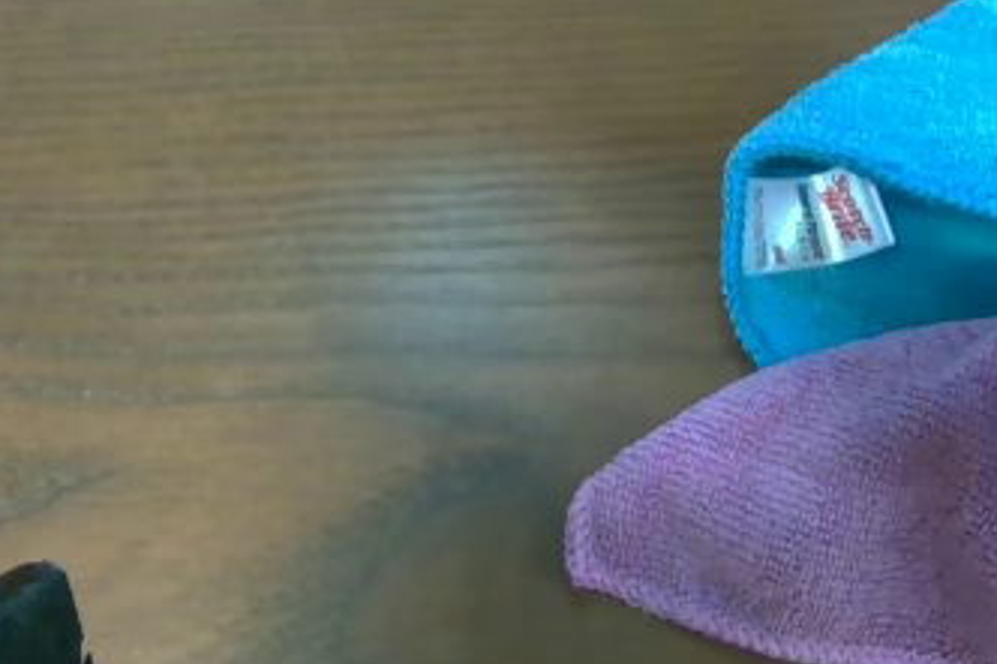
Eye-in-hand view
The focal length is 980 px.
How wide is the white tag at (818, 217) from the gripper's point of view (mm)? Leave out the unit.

19

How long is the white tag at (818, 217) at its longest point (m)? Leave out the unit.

0.028

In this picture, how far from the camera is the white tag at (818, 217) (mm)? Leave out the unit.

202

